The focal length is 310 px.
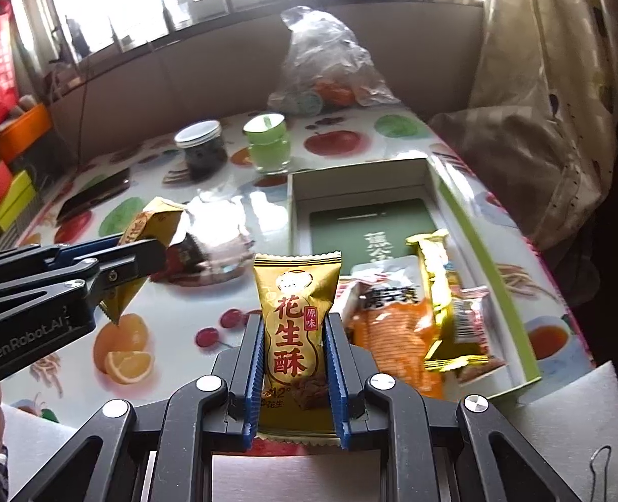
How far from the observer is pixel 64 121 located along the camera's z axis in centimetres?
55.5

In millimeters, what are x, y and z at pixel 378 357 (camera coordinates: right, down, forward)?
(44, 67, 184)

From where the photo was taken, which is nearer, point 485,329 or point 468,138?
point 485,329

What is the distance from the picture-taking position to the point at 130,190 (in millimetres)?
441

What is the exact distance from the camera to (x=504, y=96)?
541mm

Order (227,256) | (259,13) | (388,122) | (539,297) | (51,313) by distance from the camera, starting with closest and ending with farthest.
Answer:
(51,313), (539,297), (227,256), (388,122), (259,13)

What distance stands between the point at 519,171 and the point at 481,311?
467 millimetres

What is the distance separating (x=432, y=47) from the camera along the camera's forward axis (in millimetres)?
551

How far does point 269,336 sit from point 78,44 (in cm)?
85.4

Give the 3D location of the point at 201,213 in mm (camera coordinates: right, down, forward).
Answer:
(-129, -44, 357)

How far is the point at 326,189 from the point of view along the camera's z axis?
0.32 metres

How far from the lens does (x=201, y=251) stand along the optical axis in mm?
305

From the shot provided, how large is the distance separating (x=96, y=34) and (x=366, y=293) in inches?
32.35

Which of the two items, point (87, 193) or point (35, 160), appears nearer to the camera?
point (87, 193)

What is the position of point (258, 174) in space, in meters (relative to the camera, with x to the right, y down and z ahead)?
(-0.067, -0.102, 0.400)

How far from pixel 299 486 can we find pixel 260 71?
0.68 metres

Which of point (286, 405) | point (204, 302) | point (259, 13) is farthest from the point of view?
point (259, 13)

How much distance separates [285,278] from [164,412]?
7.4cm

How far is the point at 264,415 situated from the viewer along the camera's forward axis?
0.10m

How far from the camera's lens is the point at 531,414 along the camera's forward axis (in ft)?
0.46

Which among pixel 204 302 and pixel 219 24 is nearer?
pixel 204 302

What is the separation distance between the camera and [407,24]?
52.1cm

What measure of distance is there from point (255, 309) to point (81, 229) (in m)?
0.35
